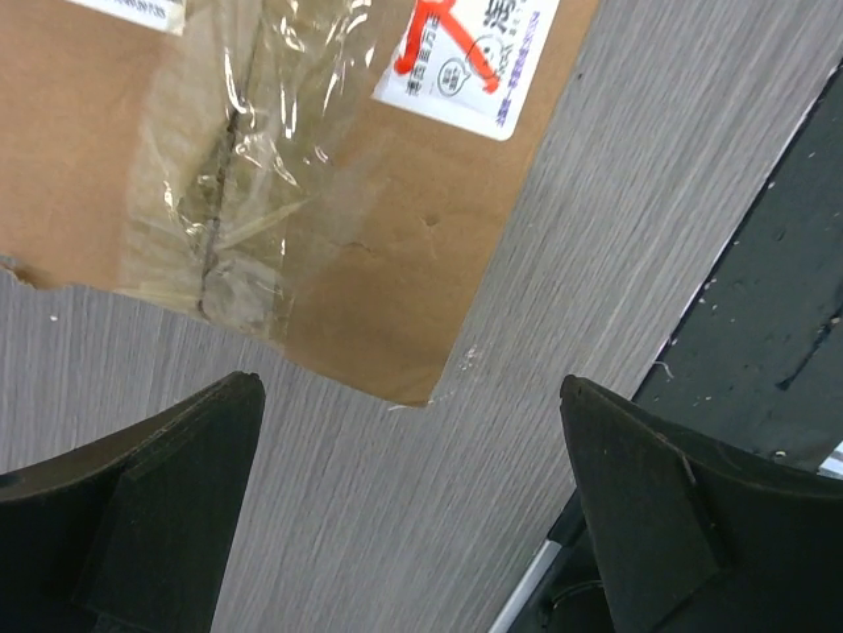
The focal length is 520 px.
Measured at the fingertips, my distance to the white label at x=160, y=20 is 112 mm.
